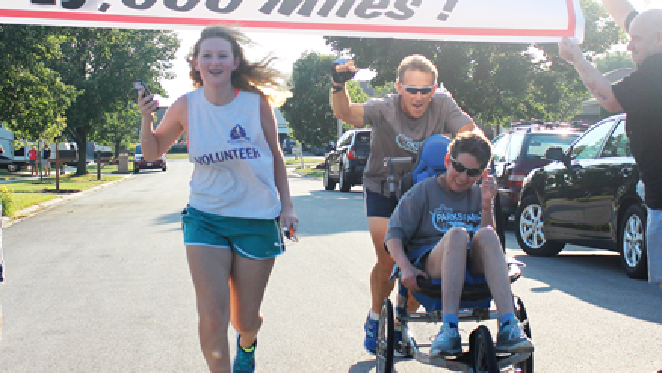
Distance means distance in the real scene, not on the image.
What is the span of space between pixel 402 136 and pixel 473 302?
3.75 feet

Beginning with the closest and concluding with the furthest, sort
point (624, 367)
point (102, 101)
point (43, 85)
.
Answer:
point (624, 367)
point (43, 85)
point (102, 101)

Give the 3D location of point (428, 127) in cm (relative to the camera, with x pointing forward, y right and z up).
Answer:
(492, 58, 35)

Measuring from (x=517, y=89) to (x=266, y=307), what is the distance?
34821 millimetres

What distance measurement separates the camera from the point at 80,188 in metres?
29.8

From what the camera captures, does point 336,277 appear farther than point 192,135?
Yes

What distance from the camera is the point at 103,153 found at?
74.9 meters

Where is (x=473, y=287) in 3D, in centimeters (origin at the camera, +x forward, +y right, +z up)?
(420, 73, -51)

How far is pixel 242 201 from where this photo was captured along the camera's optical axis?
3933 millimetres

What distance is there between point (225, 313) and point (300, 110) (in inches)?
2452

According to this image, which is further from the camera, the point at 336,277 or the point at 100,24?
the point at 336,277

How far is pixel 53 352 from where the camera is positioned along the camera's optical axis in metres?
5.36

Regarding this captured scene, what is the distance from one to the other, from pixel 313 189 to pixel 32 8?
2204 cm

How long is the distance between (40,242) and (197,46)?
29.9 feet

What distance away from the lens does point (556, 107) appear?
4567 centimetres

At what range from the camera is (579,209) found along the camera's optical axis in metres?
9.06

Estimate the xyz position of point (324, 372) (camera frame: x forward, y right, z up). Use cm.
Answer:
(484, -4, -109)

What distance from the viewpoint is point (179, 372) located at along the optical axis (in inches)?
191

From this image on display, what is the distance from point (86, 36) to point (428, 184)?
30.1 m

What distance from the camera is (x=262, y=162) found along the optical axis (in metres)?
4.02

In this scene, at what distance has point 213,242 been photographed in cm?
389

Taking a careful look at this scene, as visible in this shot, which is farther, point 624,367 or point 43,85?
point 43,85

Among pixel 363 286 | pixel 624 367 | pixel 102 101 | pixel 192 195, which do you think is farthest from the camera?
pixel 102 101
